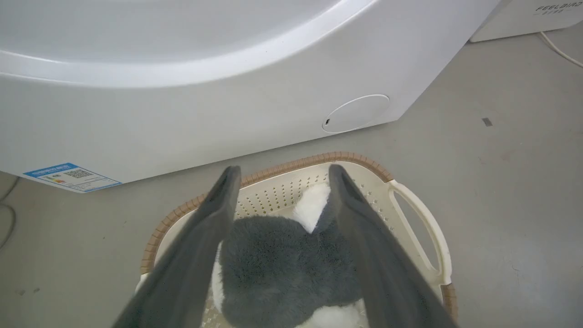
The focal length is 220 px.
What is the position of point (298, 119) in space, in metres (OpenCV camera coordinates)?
(0.014, -0.059, 0.338)

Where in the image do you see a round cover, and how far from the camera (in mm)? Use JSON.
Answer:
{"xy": [355, 112], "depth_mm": 364}

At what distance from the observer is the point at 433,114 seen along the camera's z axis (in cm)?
48.4

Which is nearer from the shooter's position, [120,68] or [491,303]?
[120,68]

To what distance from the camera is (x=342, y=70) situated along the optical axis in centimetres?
26.0

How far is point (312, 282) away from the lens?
10.18 inches

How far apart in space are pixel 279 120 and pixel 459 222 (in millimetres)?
372

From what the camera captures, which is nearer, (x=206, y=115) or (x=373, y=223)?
(x=373, y=223)

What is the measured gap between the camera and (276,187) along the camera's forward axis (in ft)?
0.970

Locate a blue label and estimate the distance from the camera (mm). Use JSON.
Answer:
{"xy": [68, 175], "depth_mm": 320}

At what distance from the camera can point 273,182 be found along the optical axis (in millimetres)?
284

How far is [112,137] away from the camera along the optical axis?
26.6 cm

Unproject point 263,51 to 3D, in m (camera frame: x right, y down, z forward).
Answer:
(-0.025, -0.106, 0.219)

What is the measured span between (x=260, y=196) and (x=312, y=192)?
0.252 feet

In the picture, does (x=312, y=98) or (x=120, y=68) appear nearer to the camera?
(x=120, y=68)

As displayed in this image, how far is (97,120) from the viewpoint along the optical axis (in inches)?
9.15

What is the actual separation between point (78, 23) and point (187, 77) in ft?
0.287

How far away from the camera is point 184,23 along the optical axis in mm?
186
